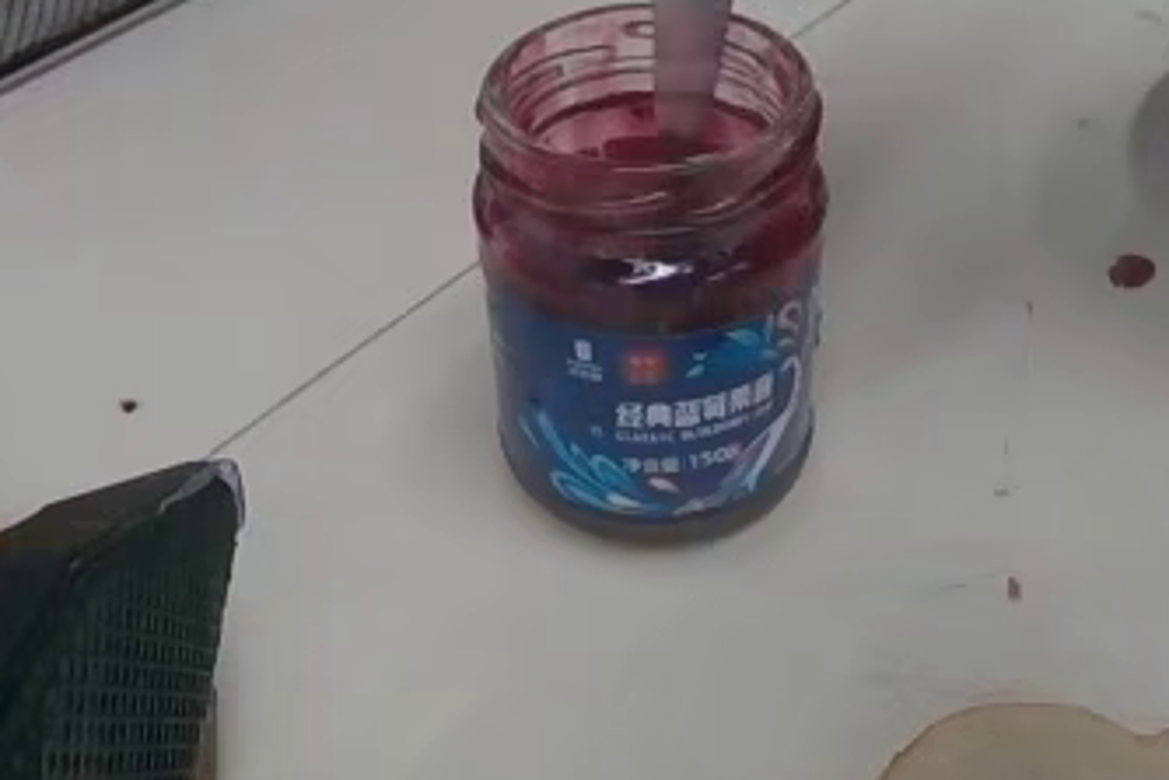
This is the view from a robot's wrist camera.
Q: how long is the jam at pixel (645, 229)
1: 150 mm 2: 50 mm 3: 86 mm
A: 3: 86 mm
Q: The jam at pixel (645, 229) — depth?
1: 429 mm 2: 202 mm
A: 2: 202 mm
Q: need width of the jam at pixel (645, 229)
1: 51 mm 2: 84 mm
A: 1: 51 mm
